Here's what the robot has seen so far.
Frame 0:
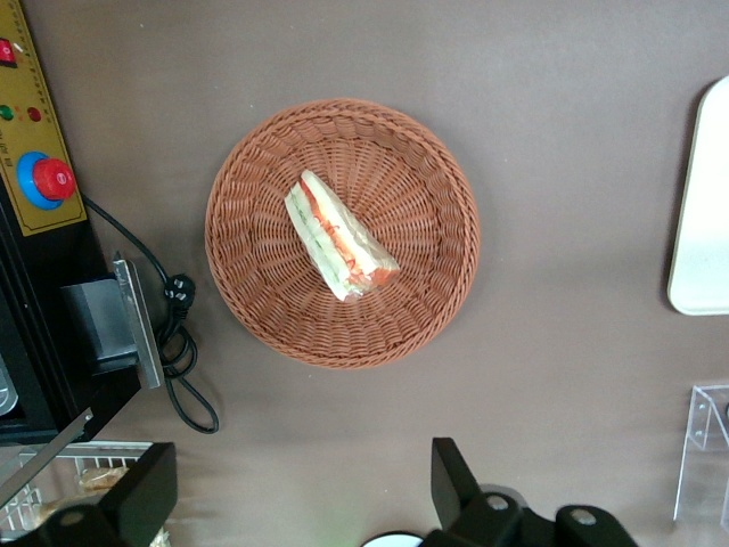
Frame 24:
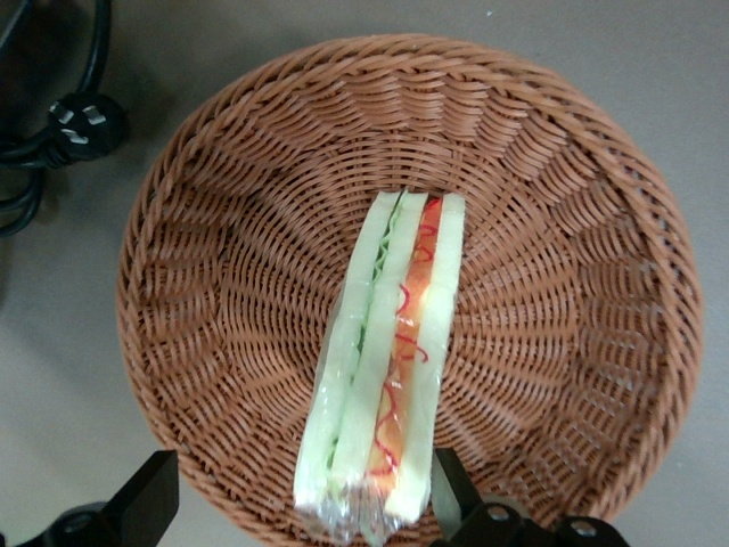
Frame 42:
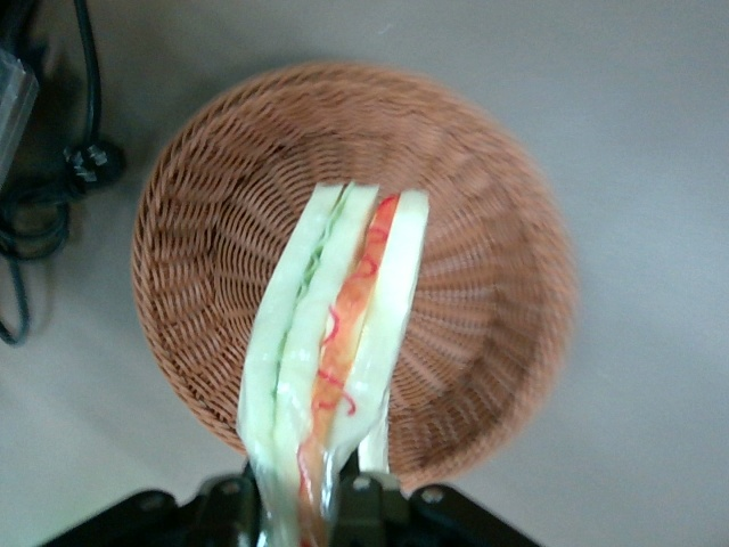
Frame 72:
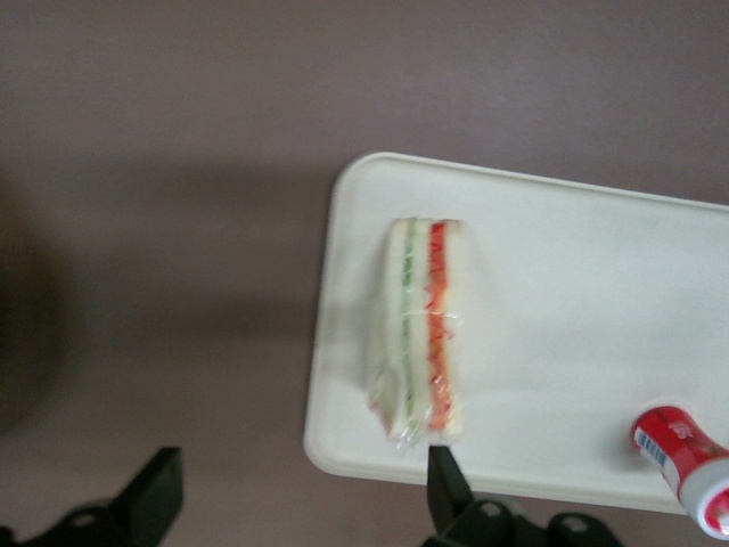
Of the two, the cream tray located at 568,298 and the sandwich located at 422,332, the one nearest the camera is the sandwich.
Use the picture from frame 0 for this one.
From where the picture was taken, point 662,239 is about 506 mm away.
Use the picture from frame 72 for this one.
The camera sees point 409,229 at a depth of 294 mm.
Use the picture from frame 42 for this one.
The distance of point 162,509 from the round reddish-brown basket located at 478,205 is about 233 mm.
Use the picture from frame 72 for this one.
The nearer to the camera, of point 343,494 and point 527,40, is point 527,40.
